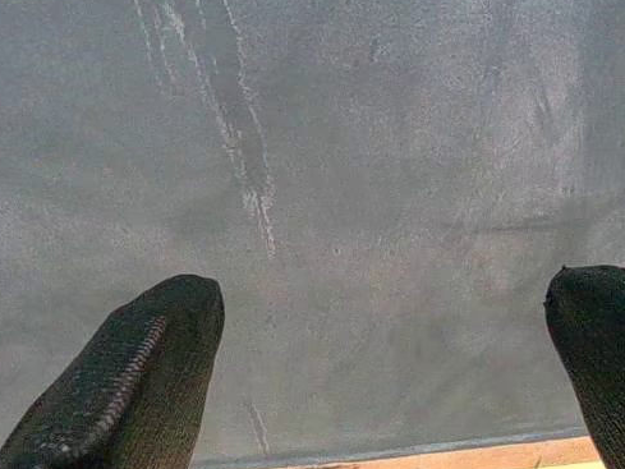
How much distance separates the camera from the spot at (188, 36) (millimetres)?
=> Roughly 328 millimetres.
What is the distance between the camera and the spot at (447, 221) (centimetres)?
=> Around 43.0 centimetres.
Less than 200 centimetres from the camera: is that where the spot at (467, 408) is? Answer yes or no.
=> Yes.
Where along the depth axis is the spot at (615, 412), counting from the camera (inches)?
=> The camera is 3.0 inches from the spot at (615, 412).
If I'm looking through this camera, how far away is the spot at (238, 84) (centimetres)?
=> Its depth is about 34.9 centimetres.
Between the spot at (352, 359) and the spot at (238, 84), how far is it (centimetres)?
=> I get 32.9 centimetres.
